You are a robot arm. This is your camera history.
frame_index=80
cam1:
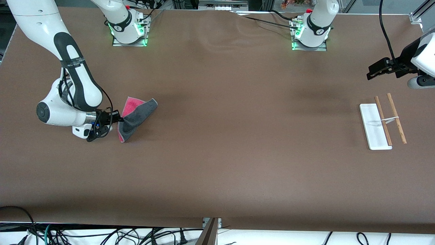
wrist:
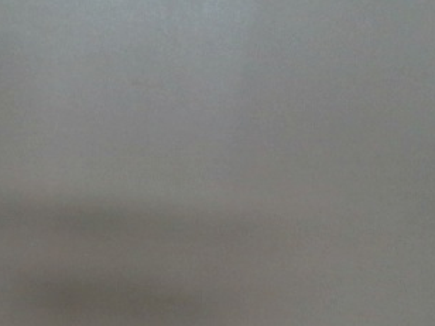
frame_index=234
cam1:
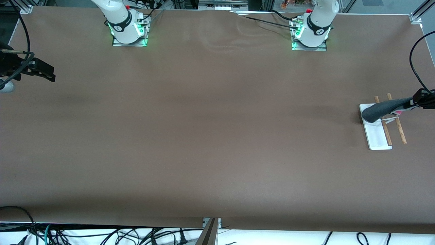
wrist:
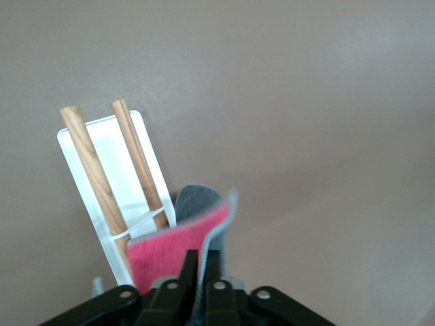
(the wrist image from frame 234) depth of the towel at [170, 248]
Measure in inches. 7.2 inches.
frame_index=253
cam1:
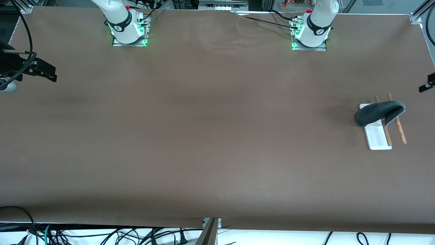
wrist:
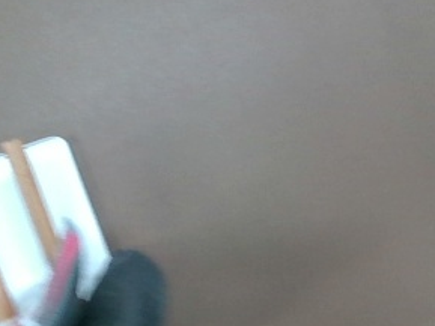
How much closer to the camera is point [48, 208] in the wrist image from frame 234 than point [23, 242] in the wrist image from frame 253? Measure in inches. 7.5 inches.
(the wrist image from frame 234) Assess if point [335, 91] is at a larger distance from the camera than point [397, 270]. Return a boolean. False
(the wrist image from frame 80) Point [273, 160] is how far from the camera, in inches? 23.0 inches.
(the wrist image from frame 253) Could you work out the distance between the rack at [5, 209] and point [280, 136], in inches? 10.2 inches.
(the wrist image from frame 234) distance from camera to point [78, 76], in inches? 13.2 inches.
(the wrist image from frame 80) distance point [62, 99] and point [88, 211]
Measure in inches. 4.6 inches.
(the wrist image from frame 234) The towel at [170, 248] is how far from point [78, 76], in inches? 10.7 inches.
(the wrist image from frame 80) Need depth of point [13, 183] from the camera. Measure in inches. 21.5 inches.
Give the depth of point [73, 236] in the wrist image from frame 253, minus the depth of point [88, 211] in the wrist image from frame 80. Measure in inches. -6.0 inches.
